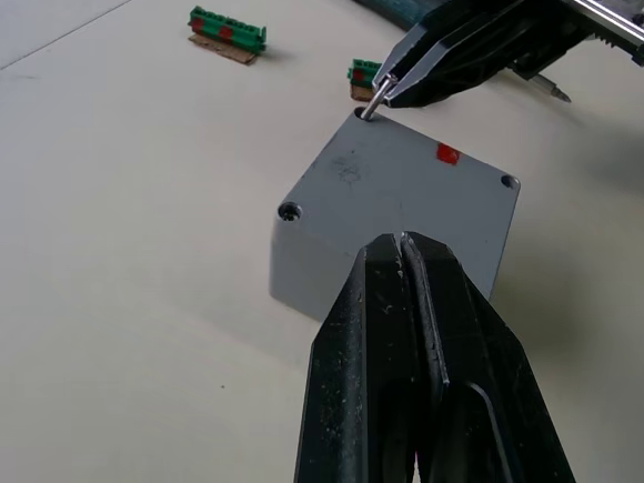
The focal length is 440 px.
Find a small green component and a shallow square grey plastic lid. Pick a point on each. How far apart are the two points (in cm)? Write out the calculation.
Small green component: pixel (211, 24), depth ≈ 27.1 cm
Shallow square grey plastic lid: pixel (381, 178), depth ≈ 15.9 cm
Difference in the image plane ≈ 14.6 cm
Depth difference = 27.1 − 15.9 = 11.2 cm
Total distance = √(difference in the image plane² + depth difference²) = √(14.6² + 11.2²) = 18.4 cm
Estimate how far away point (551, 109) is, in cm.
32.0
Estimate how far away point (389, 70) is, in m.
0.18
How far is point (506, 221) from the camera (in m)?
0.16
